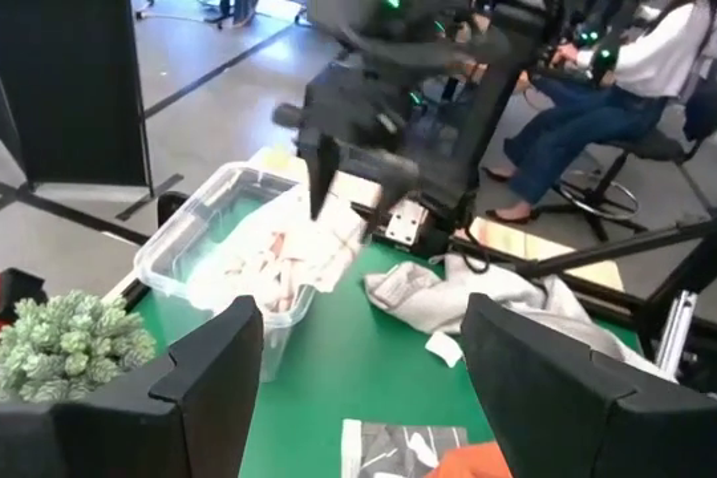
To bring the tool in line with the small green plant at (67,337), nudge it left.
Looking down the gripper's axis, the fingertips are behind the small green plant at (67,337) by 9 in.
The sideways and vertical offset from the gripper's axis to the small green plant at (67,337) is 9 in left and 6 in down.
